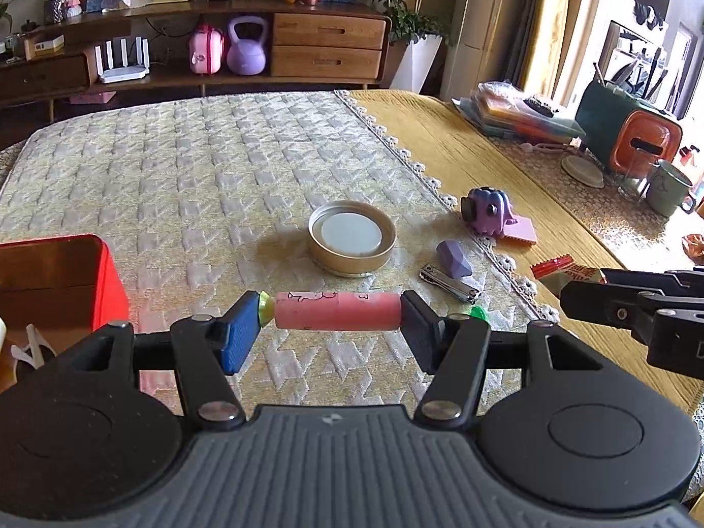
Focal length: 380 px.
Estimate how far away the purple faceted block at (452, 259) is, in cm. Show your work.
True size ~ 3.7 cm
Opposite edges: (443, 240), (461, 278)
Size in pixels = sqrt((461 - 443)**2 + (278 - 240)**2) = 42 px
Distance = focal length * true size / size in pixels = 380 * 3.7 / 42 = 33.5 cm
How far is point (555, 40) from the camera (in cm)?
137.8
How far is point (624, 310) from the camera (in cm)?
11.4
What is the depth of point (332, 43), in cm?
154.3
